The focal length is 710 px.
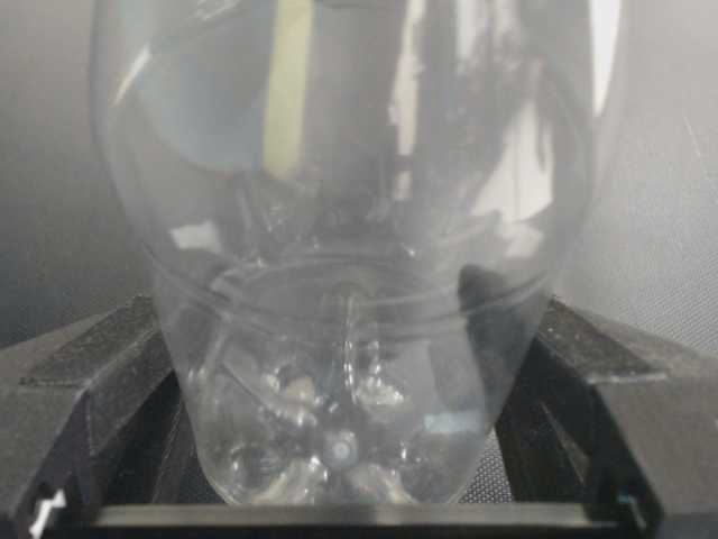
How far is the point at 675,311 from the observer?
0.165 m

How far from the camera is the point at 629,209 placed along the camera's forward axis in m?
0.181

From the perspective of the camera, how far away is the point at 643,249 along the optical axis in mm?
175

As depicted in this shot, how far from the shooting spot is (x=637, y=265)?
0.172 meters

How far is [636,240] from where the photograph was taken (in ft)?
0.579

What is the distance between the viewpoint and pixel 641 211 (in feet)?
0.595
